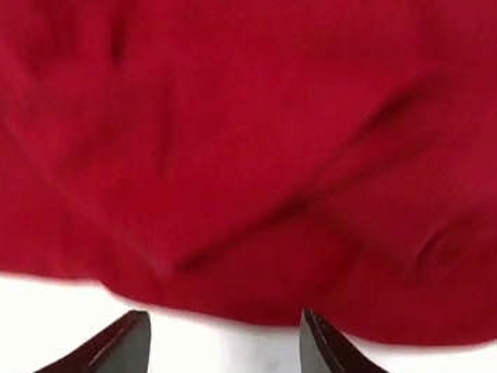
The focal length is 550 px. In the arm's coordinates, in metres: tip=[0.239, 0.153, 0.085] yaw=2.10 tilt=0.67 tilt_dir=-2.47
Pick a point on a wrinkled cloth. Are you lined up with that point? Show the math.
Wrinkled cloth: at (241, 120)
Where the gripper would land, going straight down: (249, 272)
Offset right in the picture ≈ -0.001 m
Offset up in the picture ≈ 0.056 m
Picture right, in the arm's axes = (cos(yaw), sin(yaw)) = (cos(2.10), sin(2.10)) = (-0.505, 0.863)
Picture up, in the arm's axes = (-sin(yaw), cos(yaw)) = (-0.863, -0.505)
Move = offset right × picture right + offset up × picture up = -0.001 × (-0.505, 0.863) + 0.056 × (-0.863, -0.505) = (-0.048, -0.029) m
Goal = tip + move = (0.239, 0.153) + (-0.048, -0.029) = (0.191, 0.124) m
Length of the move = √((-0.048)² + (-0.029)²) = 0.056 m
Lined up (within 0.02 m)? 0.056 ≥ 0.02, so no
